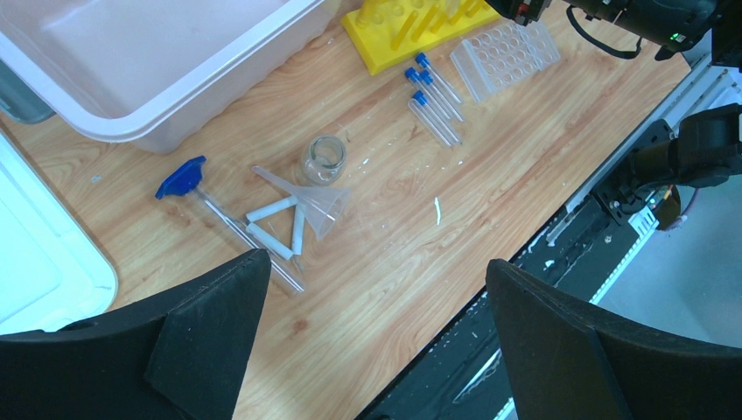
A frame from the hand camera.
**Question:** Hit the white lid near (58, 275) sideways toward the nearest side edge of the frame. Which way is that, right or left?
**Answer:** left

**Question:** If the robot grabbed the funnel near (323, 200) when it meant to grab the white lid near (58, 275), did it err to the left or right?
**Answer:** right

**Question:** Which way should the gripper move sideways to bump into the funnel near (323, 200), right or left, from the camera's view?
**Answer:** left

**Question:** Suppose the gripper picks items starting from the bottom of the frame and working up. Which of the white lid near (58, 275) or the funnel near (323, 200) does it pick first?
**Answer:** the white lid

